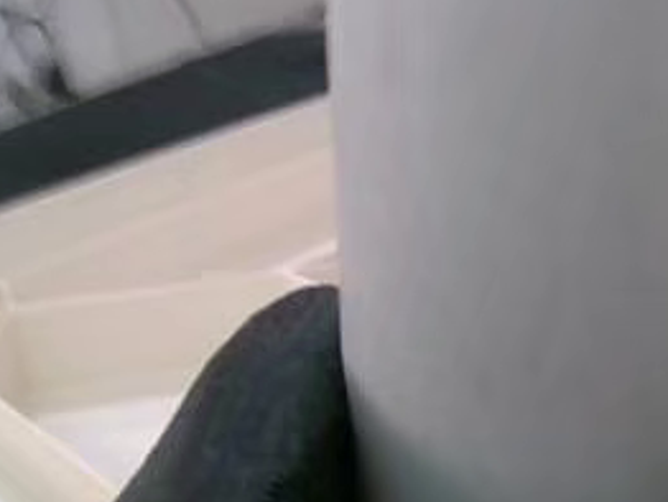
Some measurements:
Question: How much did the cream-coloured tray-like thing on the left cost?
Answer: Can't tell from the photo.

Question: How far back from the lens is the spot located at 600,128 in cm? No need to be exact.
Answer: 6 centimetres

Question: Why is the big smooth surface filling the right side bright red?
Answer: It's actually grey, not red.

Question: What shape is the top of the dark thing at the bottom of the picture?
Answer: Its top is rounded, curving down toward the lower left.

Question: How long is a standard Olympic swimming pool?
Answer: 50 metres

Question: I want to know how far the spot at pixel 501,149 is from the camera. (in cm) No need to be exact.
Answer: 6 centimetres

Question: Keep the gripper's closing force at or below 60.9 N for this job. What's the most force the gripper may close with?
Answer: 60.9 N

